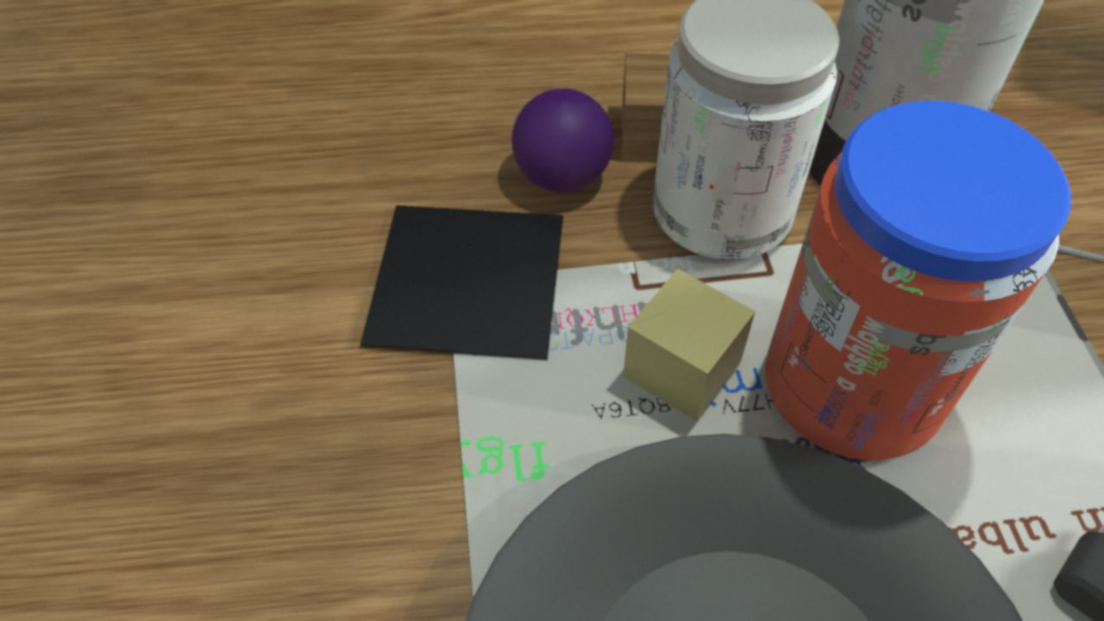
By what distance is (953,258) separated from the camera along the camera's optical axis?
30.8 centimetres

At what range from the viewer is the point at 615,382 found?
1.473 ft

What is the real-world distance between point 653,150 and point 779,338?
6.40 inches

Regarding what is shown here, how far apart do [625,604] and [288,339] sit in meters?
0.214

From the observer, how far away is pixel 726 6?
42.5 centimetres

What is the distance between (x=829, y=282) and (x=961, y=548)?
128 mm

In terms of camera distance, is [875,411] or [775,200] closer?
[875,411]

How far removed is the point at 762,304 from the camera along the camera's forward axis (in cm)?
47.6

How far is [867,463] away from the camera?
0.422 m

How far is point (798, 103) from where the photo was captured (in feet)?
1.345

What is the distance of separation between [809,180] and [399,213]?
234 mm

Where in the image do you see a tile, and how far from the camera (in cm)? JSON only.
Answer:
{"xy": [467, 283], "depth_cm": 48.2}

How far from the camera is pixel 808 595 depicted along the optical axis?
0.382 meters

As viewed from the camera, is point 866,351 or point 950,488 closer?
point 866,351

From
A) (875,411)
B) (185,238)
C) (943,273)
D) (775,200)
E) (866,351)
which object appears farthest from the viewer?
(185,238)

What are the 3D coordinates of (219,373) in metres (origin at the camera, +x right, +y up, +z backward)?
(-0.164, -0.031, -0.455)

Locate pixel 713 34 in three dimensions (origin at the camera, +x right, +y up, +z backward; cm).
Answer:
(7.2, 12.4, -41.3)

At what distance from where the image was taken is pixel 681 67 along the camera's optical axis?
1.392 ft
